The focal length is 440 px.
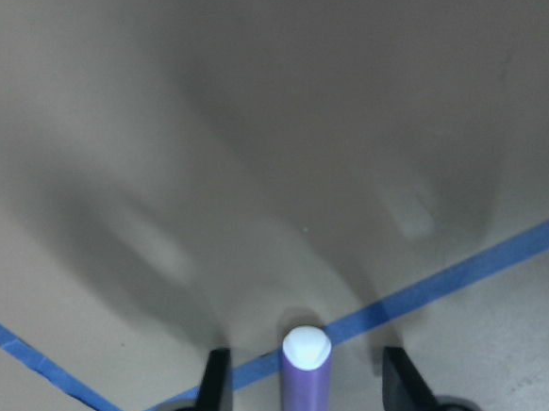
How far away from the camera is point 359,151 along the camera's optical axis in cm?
11.1

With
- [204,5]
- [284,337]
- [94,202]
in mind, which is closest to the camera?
[204,5]

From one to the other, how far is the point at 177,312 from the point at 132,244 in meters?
0.029

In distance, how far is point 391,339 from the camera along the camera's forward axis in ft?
0.476

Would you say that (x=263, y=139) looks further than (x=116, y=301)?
No

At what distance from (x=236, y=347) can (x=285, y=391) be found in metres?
0.023

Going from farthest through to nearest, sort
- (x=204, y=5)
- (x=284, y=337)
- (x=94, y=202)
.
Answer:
(x=284, y=337), (x=94, y=202), (x=204, y=5)

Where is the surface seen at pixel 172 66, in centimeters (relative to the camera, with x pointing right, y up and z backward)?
(-2.4, 3.2, -10.2)

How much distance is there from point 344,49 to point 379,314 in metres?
0.083

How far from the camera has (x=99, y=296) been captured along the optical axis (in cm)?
13.8

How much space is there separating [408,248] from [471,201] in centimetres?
2.1

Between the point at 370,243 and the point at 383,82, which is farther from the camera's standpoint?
the point at 370,243

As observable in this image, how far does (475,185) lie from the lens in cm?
11.5

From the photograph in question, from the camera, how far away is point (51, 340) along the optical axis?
0.149 meters

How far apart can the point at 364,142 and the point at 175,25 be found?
5.2cm

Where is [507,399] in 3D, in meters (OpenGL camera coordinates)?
(0.086, -0.071, -0.159)

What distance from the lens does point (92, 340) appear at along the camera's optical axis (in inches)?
5.85

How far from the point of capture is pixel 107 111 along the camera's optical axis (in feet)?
0.353

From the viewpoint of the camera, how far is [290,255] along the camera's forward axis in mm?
128

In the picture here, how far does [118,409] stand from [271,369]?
64 millimetres

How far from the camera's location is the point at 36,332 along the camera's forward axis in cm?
14.7

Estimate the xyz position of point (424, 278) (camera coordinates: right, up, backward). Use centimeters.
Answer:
(4.5, -2.2, -13.2)

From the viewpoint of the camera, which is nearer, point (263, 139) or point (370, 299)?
point (263, 139)
